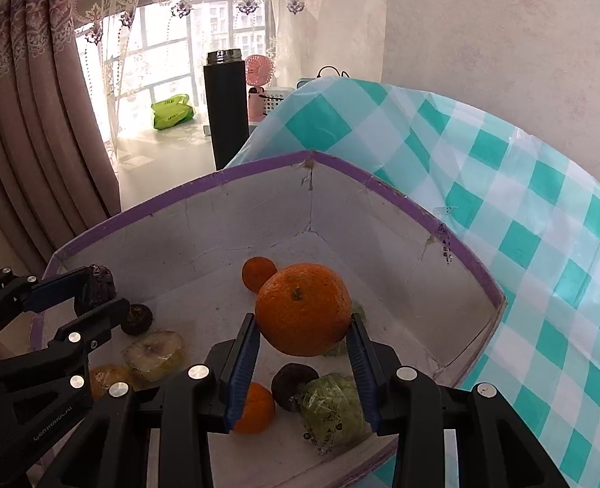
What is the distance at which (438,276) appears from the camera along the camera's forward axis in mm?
208

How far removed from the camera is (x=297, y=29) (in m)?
0.785

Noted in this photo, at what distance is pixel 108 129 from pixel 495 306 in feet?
3.163

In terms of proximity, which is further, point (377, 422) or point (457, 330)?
point (457, 330)

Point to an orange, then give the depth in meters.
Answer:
(303, 308), 0.103 meters

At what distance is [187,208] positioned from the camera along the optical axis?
0.261 metres

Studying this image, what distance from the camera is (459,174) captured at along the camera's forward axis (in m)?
0.375

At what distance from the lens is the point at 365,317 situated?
0.266 meters

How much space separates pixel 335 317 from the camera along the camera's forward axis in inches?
4.12

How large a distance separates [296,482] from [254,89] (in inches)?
29.99

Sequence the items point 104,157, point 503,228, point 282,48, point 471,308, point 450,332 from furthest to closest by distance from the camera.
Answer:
point 282,48, point 104,157, point 503,228, point 450,332, point 471,308

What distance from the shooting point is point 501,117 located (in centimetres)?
58.3

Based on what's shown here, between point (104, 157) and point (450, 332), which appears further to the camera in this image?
point (104, 157)

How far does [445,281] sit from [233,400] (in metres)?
0.193

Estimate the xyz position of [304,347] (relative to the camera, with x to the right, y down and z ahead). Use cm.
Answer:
(0.2, 4.2, 10.5)

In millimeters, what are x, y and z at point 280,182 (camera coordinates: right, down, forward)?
(-22, -68, 293)

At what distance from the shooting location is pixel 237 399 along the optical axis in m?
0.074

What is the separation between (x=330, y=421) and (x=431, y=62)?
0.995 m
